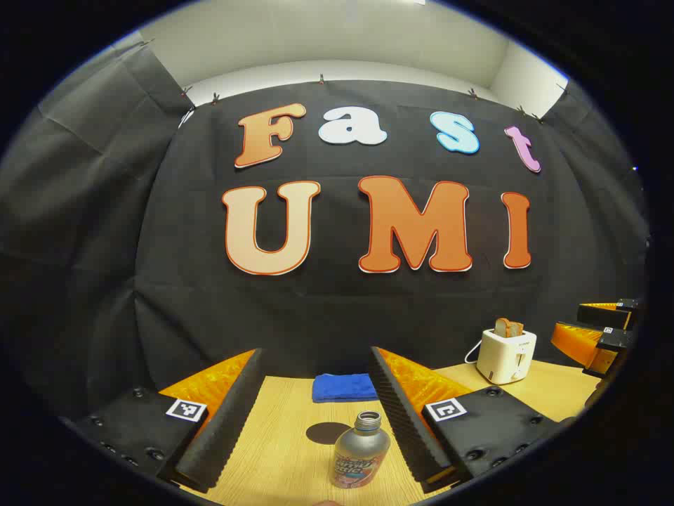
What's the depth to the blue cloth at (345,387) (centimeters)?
49.8cm
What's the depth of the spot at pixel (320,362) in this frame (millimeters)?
600mm
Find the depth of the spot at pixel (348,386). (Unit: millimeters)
502mm
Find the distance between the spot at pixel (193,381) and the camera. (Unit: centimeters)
7.9cm
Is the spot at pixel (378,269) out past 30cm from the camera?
Yes
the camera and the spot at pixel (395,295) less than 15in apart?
No
